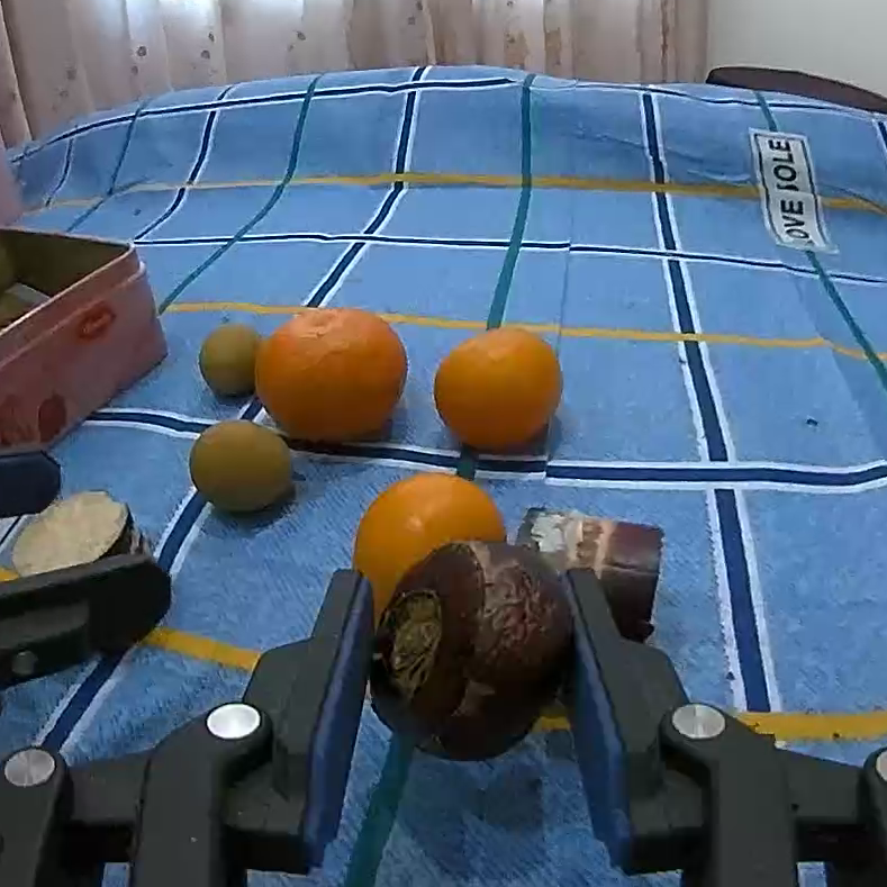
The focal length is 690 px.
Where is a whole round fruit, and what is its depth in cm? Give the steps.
Pixel: (334, 364)
Opposite edges: (255, 374), (405, 374)
Size in pixels = 405 - 255 = 150 px
Physical size ~ 4.7 cm
Distance from the camera = focal length * physical size / size in pixels = 690 * 4.7 / 150 = 21.6 cm
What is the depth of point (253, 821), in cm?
6.4
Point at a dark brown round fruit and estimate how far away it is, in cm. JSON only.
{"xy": [478, 628], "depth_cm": 9.7}
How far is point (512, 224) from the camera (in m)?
0.349
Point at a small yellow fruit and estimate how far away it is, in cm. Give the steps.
Pixel: (240, 467)
Opposite edges: (240, 419), (240, 512)
Size in pixels = 512 - 419 = 93 px
Physical size ~ 2.6 cm
Distance from the camera = focal length * physical size / size in pixels = 690 * 2.6 / 93 = 19.3 cm
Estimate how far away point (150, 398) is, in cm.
24.2
